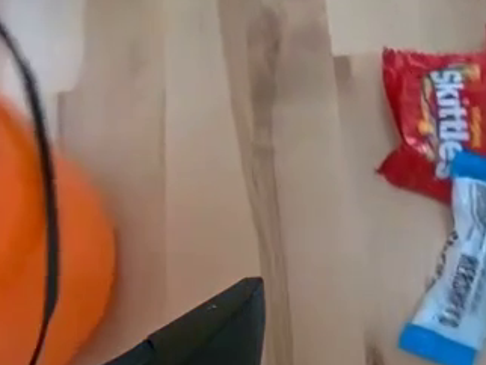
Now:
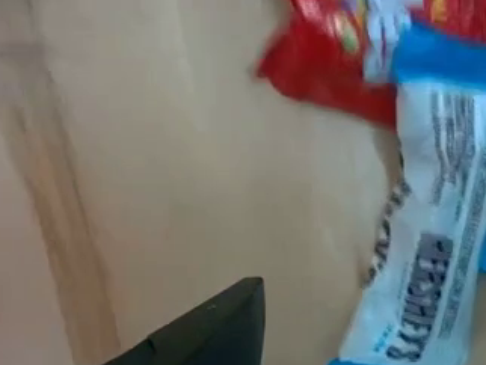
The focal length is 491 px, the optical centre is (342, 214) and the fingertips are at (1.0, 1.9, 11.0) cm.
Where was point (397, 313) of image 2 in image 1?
[445, 297]
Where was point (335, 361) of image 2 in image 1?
[409, 324]
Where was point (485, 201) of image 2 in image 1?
out of view
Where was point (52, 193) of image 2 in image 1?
[264, 217]
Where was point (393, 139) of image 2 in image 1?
[449, 209]
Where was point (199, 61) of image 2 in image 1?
[349, 164]
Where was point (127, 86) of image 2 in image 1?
[311, 174]
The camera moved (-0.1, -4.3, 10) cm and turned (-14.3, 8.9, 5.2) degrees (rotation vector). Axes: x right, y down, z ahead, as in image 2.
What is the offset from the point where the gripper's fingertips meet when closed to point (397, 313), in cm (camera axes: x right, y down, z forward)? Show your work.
Match in image 1: (445, 297)
Lens distortion: small
With the camera's turn undone = (445, 297) rotated by (14.3, -8.9, -5.2) degrees = (368, 167)
Parallax in y = 167 - 313 = -146 px
Pixels from centre = 167 - 214 = -47 px
Depth = (focal length * move down - pixels from centre * move ahead) / parallax = (491 * (-4.3) - (-47) * 10) / (-146) = (-2111.3 - (-470)) / (-146) = -1641.3 / (-146) = 11.2 cm
Right of the camera = (x - centre x) * depth / focal length = (397 - 342) * 11.2 / 491 = 1.3 cm
Down from the camera = (y - centre y) * depth / focal length = (313 - 214) * 11.2 / 491 = 2.3 cm
Offset = (right, down, depth) - fingertips = (1.3, 2.3, 11.2) - (1.0, 1.9, 11.0) = (0.3, 0.4, 0.2) cm
If I closed now, would that point be between the fingertips? yes
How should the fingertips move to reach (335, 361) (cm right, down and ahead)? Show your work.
Match in image 1: (409, 324)
Lens distortion: small
With the camera's turn undone = (409, 324) rotated by (14.3, -8.9, -5.2) degrees = (335, 196)
Parallax in y = 196 - 361 = -165 px
Pixels from centre = 196 - 214 = -18 px
Depth = (focal length * move down - pixels from centre * move ahead) / parallax = (491 * (-4.3) - (-18) * 10) / (-165) = (-2111.3 - (-180)) / (-165) = -1931.3 / (-165) = 11.7 cm
Right of the camera = (x - centre x) * depth / focal length = (335 - 342) * 11.7 / 491 = -0.2 cm
Down from the camera = (y - centre y) * depth / focal length = (361 - 214) * 11.7 / 491 = 3.5 cm
Offset = (right, down, depth) - fingertips = (-0.2, 3.5, 11.7) - (1.0, 1.9, 11.0) = (-1.2, 1.6, 0.7) cm
If I closed now, would that point be between the fingertips? maybe
